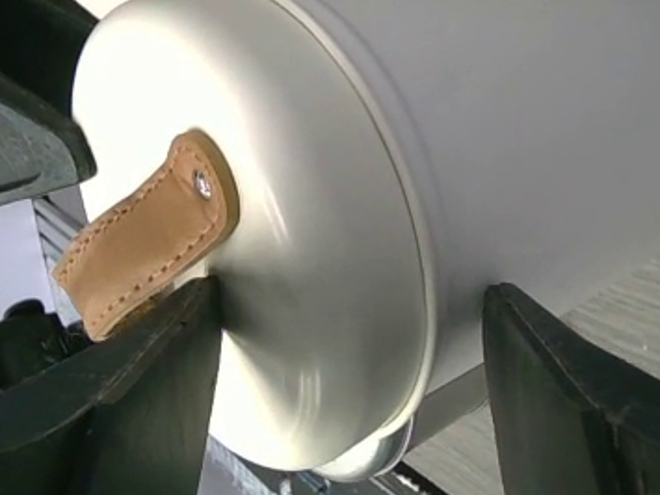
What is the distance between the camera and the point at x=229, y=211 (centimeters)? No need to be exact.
About 13 cm.
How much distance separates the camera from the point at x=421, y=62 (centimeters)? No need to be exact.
Its depth is about 14 cm.
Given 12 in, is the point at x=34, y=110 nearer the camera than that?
Yes.
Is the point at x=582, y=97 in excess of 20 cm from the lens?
No.
